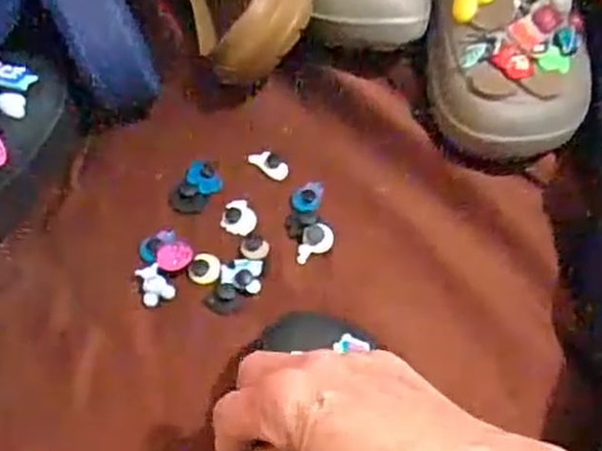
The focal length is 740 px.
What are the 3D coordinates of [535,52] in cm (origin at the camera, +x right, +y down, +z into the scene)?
(15.6, -11.5, 52.4)

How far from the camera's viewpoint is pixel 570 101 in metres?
0.520

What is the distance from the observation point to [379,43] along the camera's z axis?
54.7 centimetres

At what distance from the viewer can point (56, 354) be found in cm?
44.3

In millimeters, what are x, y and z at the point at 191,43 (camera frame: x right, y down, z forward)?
(-83, -136, 570)

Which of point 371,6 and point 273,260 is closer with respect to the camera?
point 273,260

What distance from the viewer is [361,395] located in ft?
0.908

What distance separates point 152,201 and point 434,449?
0.304 meters

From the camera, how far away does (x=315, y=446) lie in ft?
0.872

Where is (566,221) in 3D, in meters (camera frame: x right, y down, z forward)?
(0.176, -0.002, 0.508)

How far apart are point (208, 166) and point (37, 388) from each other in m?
0.192

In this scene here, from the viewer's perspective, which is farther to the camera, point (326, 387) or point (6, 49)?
point (6, 49)

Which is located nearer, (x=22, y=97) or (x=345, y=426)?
(x=345, y=426)

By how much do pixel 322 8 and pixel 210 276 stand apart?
0.208 m

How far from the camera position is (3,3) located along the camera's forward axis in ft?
1.538

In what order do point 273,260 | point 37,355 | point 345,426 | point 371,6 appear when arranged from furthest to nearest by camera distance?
point 371,6
point 273,260
point 37,355
point 345,426

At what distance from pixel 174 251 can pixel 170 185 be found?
2.32 inches

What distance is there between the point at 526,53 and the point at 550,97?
36 mm

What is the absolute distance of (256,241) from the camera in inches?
19.39

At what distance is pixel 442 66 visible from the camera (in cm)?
54.3

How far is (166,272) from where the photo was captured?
47.0 cm

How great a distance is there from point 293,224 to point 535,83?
0.184 meters

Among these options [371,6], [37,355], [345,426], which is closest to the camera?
[345,426]
